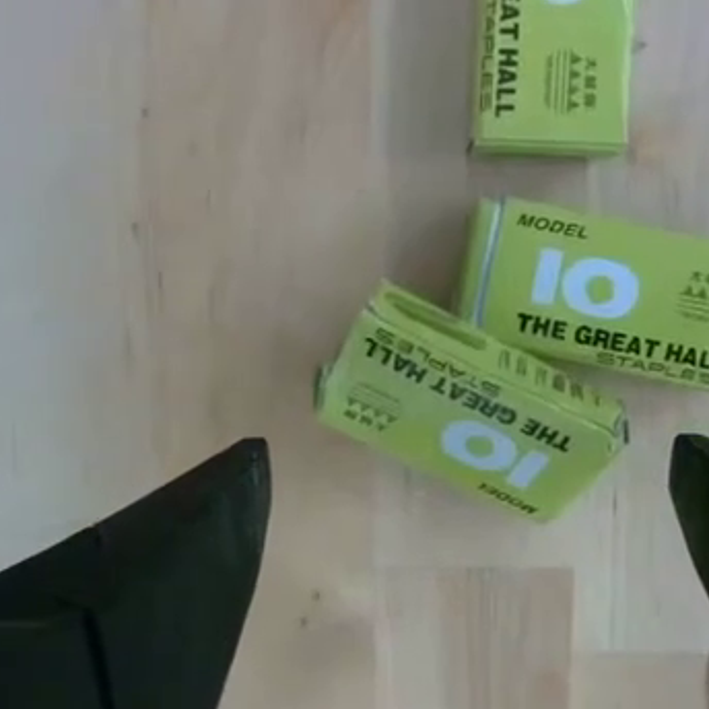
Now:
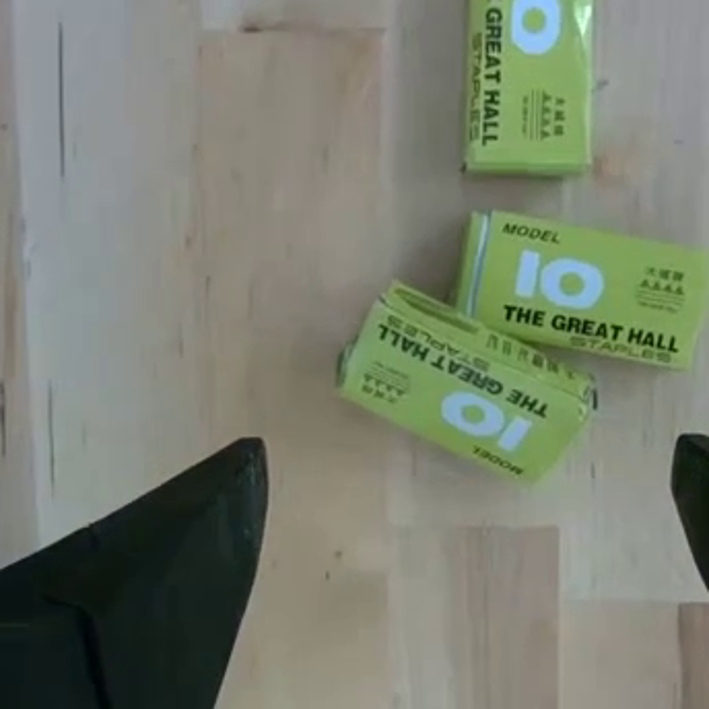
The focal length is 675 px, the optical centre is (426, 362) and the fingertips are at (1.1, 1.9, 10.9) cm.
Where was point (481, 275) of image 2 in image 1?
[490, 276]
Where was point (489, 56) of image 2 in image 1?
[505, 5]
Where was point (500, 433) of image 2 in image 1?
[511, 468]
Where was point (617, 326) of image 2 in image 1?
[653, 341]
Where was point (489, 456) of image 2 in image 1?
[497, 493]
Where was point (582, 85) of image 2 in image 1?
[619, 44]
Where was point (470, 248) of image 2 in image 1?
[478, 243]
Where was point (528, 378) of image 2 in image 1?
[548, 405]
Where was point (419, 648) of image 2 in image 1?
[409, 702]
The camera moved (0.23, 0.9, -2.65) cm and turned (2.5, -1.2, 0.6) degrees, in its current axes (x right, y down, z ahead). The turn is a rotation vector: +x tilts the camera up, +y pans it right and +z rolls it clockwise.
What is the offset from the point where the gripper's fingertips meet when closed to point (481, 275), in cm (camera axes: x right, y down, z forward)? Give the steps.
Same point in image 1: (490, 276)
Lens distortion: small
With the camera's turn undone = (490, 276) rotated by (-2.5, 1.2, -0.6) degrees = (503, 305)
Disparity in y = 305 − 275 = 30 px
Pixels from centre = 305 − 362 = -57 px
Depth = (focal length × move down − pixels from centre × move ahead) ÷ disparity = (675 × 0.9 − (-57) × (-2.65)) ÷ 30 = (607.5 − 151.05) ÷ 30 = 456.45 ÷ 30 = 15.2 cm
Right of the camera = (x − centre x) × depth ÷ focal length = (481 − 426) × 15.2 ÷ 675 = 1.2 cm
Down from the camera = (y − centre y) × depth ÷ focal length = (275 − 362) × 15.2 ÷ 675 = -2.0 cm
From the fingertips = (right, down, depth) − fingertips = (1.2, -2.0, 15.2) − (1.1, 1.9, 10.9) = (0.1, -3.9, 4.3) cm
Between the fingers? no
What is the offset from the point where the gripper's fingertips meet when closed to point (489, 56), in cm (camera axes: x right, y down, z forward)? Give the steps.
Same point in image 1: (505, 5)
Lens distortion: small
With the camera's turn undone = (505, 5) rotated by (-2.5, 1.2, -0.6) degrees = (514, 40)
Disparity in x = 514 − 489 = 25 px
Pixels from centre = 514 − 426 = 88 px
Depth = (focal length × move right − pixels from centre × move ahead) ÷ disparity = (675 × 0.23 − 88 × (-2.65)) ÷ 25 = (155.25 − (-233.2)) ÷ 25 = 388.45 ÷ 25 = 15.5 cm
Right of the camera = (x − centre x) × depth ÷ focal length = (489 − 426) × 15.5 ÷ 675 = 1.4 cm
Down from the camera = (y − centre y) × depth ÷ focal length = (56 − 362) × 15.5 ÷ 675 = -7.0 cm
From the fingertips = (right, down, depth) − fingertips = (1.4, -7.0, 15.5) − (1.1, 1.9, 10.9) = (0.3, -8.9, 4.6) cm
Between the fingers? no
